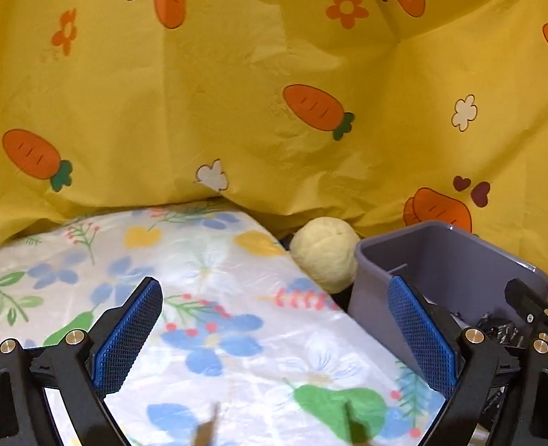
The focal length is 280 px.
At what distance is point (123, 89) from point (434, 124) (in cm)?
54.6

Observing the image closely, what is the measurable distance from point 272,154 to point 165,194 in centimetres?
21.6

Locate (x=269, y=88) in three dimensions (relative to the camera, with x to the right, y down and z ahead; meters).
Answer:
(-0.008, -0.250, 0.477)

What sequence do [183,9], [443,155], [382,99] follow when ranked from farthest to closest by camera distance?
1. [382,99]
2. [443,155]
3. [183,9]

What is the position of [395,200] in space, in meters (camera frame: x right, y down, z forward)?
(0.267, -0.046, 0.572)

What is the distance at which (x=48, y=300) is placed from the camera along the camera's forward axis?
0.270 metres

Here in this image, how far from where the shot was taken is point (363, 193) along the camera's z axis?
0.626m

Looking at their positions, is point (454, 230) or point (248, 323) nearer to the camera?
point (248, 323)

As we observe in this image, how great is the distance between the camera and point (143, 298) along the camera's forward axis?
9.3cm

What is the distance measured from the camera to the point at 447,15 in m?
0.331

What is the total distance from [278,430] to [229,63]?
20.09 inches

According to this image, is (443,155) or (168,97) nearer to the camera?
(168,97)

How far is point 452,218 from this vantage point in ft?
1.578

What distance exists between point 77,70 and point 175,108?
189mm

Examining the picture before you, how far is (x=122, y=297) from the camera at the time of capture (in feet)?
0.998

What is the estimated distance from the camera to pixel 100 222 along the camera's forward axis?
419 mm

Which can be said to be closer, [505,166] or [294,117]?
[505,166]

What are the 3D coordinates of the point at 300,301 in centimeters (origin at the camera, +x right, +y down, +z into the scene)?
(3.2, 9.4, 32.2)

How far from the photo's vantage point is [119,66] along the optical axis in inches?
11.70

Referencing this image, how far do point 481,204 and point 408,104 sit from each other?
10.01 inches

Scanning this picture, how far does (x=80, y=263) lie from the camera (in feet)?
1.119

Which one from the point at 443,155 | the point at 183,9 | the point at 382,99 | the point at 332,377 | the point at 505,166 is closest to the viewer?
the point at 332,377

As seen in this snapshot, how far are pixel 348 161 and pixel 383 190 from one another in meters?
0.107
